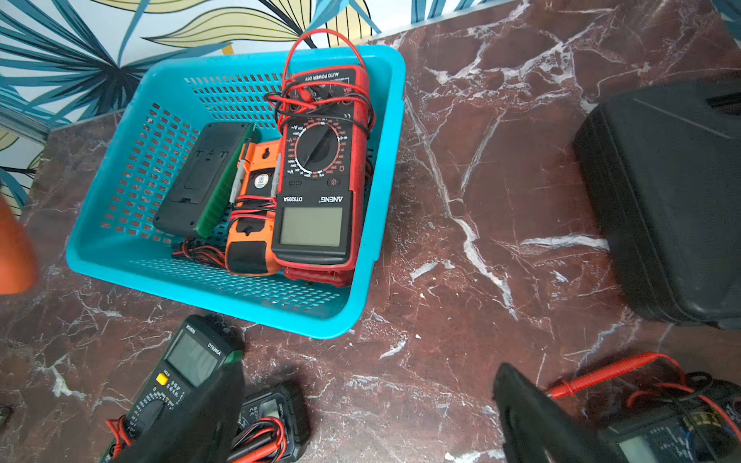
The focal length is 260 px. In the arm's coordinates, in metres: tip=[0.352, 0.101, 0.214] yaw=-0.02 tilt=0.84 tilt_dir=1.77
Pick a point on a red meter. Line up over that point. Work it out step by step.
Red meter: pixel (317, 161)
Where the gripper would land: (408, 348)
Gap right in the picture ≈ -0.071 m
Gap up in the picture ≈ 0.157 m
Picture right, in the arm's axes = (cos(yaw), sin(yaw)) = (cos(-0.02), sin(-0.02)) = (1.000, -0.020)
Picture up, in the arm's axes = (-sin(yaw), cos(yaw)) = (0.020, 1.000)
Move = gap right × picture right + gap up × picture up = -0.071 × (1.000, -0.020) + 0.157 × (0.020, 1.000) = (-0.068, 0.158) m
Target = tip + move = (0.352, 0.101) + (-0.068, 0.158) = (0.284, 0.259) m
Length of the move = √((-0.068)² + 0.158²) = 0.172 m
Lined up before the move (within 0.02 m)? 0.172 ≥ 0.02, so no
